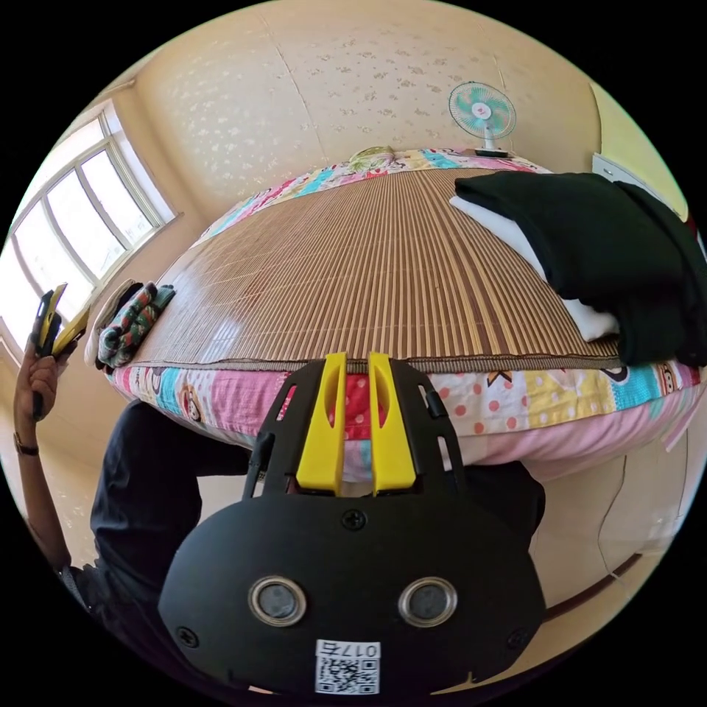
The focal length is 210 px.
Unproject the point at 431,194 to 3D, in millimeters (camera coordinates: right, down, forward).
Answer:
(193, -408, 388)

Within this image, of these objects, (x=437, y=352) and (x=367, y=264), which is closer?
(x=437, y=352)

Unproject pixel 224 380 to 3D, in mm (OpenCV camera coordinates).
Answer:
(-159, 24, 226)

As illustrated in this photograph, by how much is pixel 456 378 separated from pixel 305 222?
52.8 centimetres

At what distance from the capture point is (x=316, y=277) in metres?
0.289

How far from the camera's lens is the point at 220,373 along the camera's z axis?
0.768 ft

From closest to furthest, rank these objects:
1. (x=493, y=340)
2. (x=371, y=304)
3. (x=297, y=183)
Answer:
(x=493, y=340), (x=371, y=304), (x=297, y=183)

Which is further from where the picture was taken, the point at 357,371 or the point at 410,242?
the point at 410,242

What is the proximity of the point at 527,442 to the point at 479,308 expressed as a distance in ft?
0.433

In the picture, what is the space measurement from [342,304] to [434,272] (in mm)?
121

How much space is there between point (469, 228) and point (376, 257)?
172 mm

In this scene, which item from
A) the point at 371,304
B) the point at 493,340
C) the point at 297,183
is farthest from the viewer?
the point at 297,183

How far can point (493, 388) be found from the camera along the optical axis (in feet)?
0.464

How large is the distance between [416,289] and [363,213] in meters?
0.312

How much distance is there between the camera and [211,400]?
0.226 m

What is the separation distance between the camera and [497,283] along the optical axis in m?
0.192

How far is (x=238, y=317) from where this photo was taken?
0.964 ft

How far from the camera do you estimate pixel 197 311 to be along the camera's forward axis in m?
0.371

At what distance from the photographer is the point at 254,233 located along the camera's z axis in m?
0.567

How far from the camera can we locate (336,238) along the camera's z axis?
0.350 m

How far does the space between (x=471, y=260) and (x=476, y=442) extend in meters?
0.221

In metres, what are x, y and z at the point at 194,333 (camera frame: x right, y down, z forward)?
(-0.294, -0.049, 0.316)

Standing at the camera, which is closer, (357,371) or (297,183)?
(357,371)
